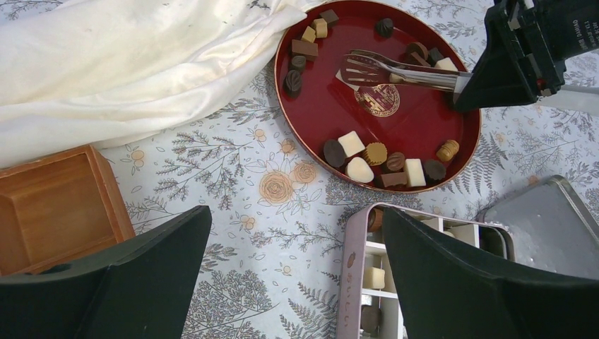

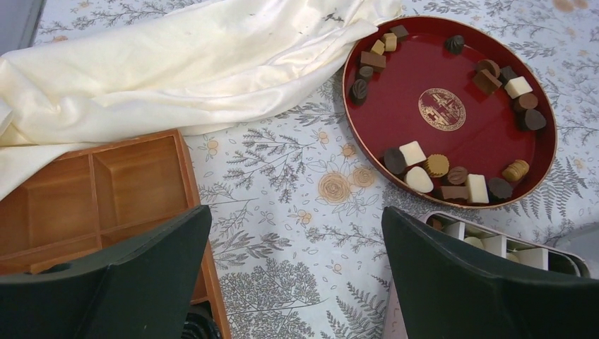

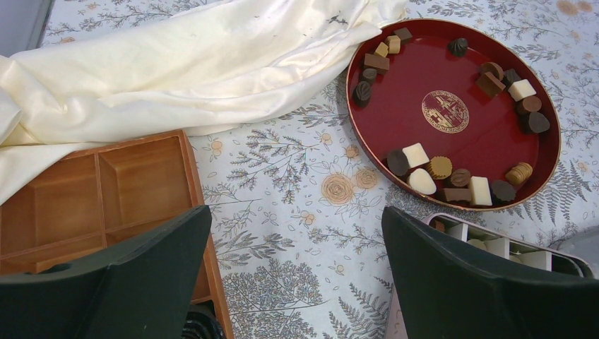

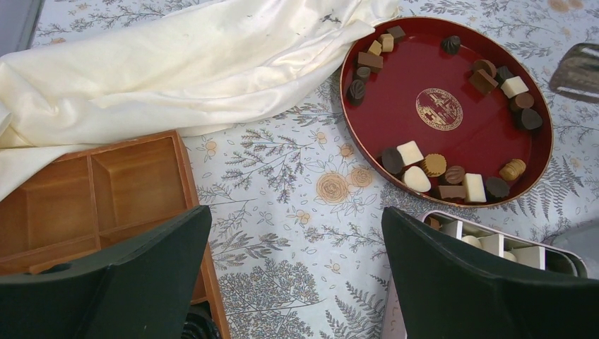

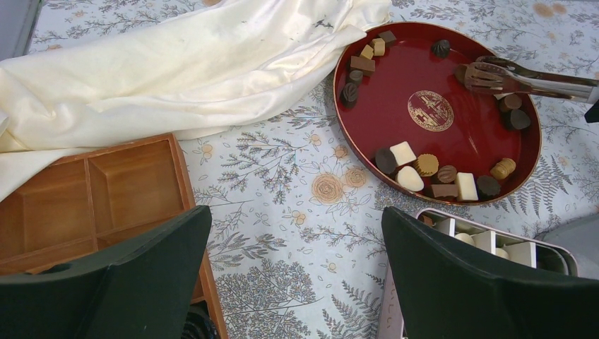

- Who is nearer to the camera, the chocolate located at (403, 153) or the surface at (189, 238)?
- The surface at (189, 238)
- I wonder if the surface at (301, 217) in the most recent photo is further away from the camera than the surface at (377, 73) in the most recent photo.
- No
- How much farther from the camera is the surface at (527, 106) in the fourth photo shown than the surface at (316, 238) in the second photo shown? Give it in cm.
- 8.6 centimetres
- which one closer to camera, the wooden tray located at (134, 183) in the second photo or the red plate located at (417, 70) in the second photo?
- The wooden tray
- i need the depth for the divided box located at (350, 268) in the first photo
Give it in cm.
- 31.8 centimetres
